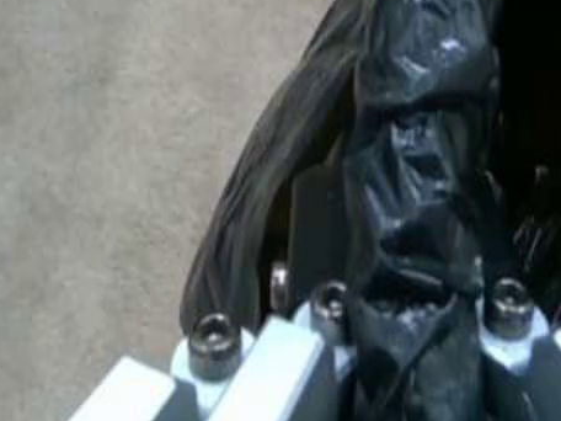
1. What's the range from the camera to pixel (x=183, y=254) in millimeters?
504 mm
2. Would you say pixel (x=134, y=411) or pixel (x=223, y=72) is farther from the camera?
pixel (x=223, y=72)
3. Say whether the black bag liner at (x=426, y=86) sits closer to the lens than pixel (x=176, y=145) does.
yes
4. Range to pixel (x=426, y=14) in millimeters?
102 mm
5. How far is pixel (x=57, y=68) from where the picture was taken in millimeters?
543 mm
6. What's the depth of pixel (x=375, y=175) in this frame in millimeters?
99 mm
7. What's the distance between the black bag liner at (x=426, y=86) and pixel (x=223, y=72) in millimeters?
462 mm
